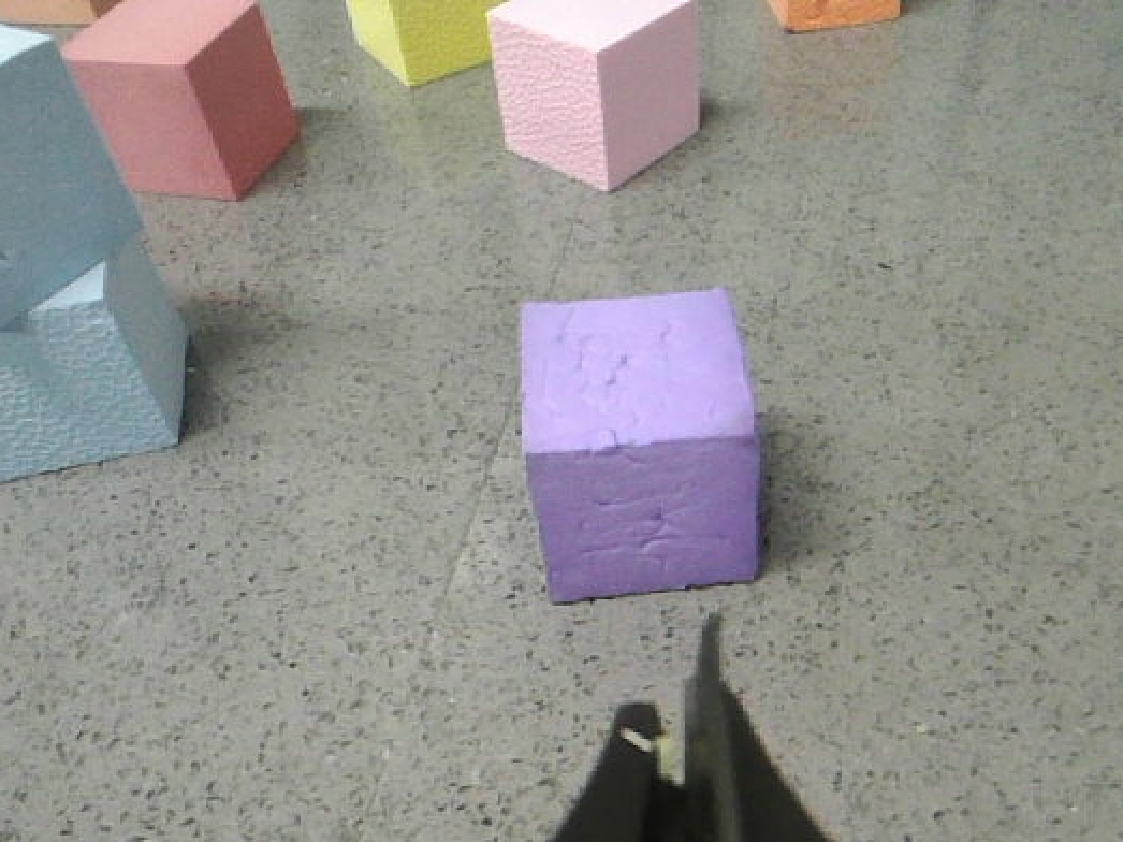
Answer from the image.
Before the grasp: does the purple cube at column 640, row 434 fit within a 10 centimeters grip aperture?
Yep.
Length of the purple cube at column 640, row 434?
8.0 centimeters.
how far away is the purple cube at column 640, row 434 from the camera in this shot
25.6 centimeters.
